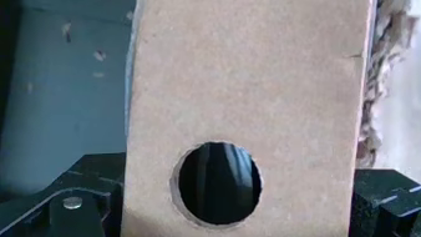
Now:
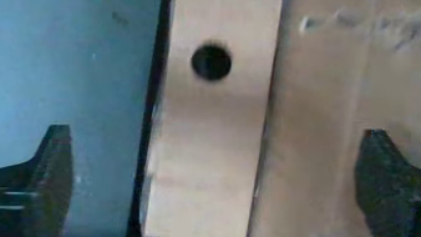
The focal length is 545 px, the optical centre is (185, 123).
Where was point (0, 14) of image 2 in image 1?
[110, 76]
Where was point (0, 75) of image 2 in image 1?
[106, 112]
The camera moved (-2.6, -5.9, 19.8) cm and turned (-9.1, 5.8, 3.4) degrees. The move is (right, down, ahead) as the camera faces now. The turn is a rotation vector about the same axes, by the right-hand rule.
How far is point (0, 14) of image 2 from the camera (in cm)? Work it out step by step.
Same point in image 1: (110, 76)
Lens distortion: small
Corrected for the turn = (110, 76) rotated by (9.1, -5.8, -3.4) degrees = (44, -9)
Parallax in x = 44 - 0 = 44 px
Pixels from centre = 44 - 185 = -141 px
Depth = (focal length × move right - pixels from centre × move ahead) / parallax = (545 × (-2.6) - (-141) × 19.8) / 44 = (-1417 - (-2791.8)) / 44 = 1374.8 / 44 = 31.2 cm
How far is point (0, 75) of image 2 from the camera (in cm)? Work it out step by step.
Same point in image 1: (106, 112)
Lens distortion: small
Corrected for the turn = (106, 112) rotated by (9.1, -5.8, -3.4) degrees = (44, 30)
Parallax in y = 30 - 75 = -45 px
Pixels from centre = 30 - 123 = -93 px
Depth = (focal length × move down - pixels from centre × move ahead) / parallax = (545 × (-5.9) - (-93) × 19.8) / (-45) = (-3215.5 - (-1841.4)) / (-45) = -1374.1 / (-45) = 30.5 cm
